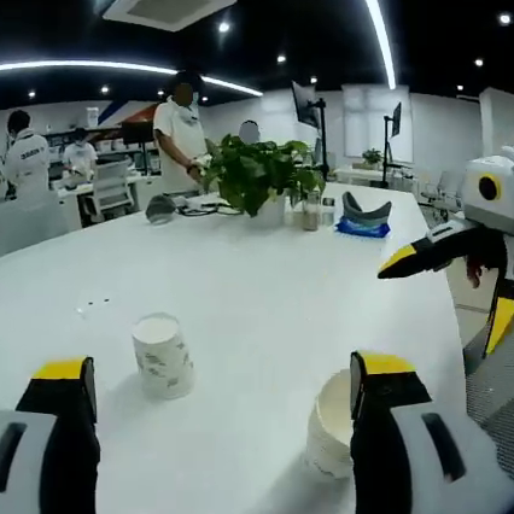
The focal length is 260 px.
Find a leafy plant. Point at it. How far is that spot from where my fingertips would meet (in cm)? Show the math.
Where the fingertips would meet: pixel (215, 336), depth ≈ 12.4 cm
Leafy plant: pixel (251, 173), depth ≈ 70.0 cm
Forward = object depth − fingertip depth = 70.0 − 12.4 = 57.6 cm
Right of the fingertips ≈ 8.9 cm
Down from the fingertips ≈ -23.4 cm
Total distance = √(forward² + right² + down²) = √(57.6² + 8.9² + (-23.4)²) = 62.8 cm
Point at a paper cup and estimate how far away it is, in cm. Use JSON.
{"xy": [164, 364], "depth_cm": 23.5}
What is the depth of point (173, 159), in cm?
161.3
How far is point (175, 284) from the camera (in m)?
0.509
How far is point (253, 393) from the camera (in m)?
0.251
